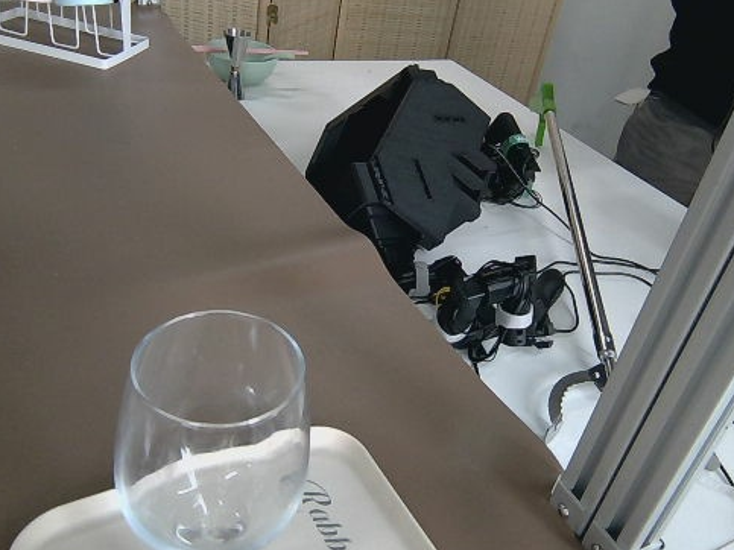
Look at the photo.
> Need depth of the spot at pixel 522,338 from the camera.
71.4 centimetres.
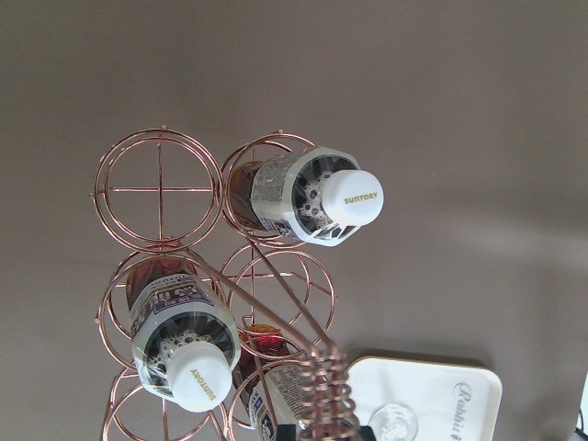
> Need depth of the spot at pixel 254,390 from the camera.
35.3 centimetres.
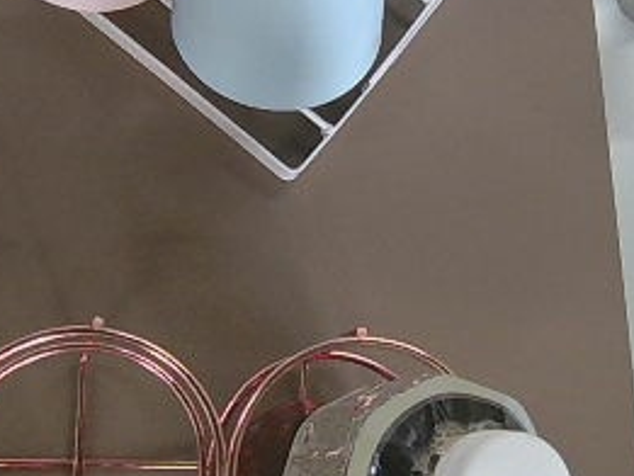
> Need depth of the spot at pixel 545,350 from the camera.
49.4 centimetres.
